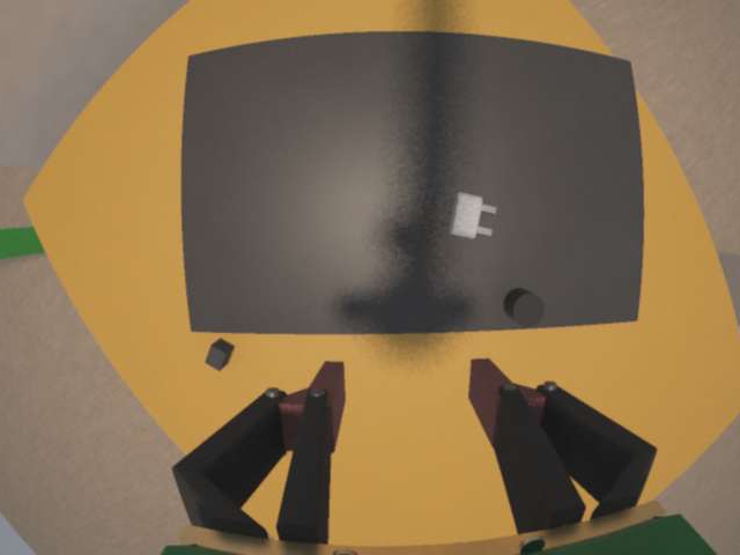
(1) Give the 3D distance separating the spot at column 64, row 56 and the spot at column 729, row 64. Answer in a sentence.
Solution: The real-world distance between the spot at column 64, row 56 and the spot at column 729, row 64 is approximately 100.2 inches.
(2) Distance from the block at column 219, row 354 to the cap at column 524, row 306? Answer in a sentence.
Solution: Between the cap at column 524, row 306 and the block at column 219, row 354, the distance is 12.3 inches.
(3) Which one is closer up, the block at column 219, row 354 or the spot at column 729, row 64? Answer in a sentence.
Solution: Out of the block at column 219, row 354 and the spot at column 729, row 64, closest to the camera is the block at column 219, row 354.
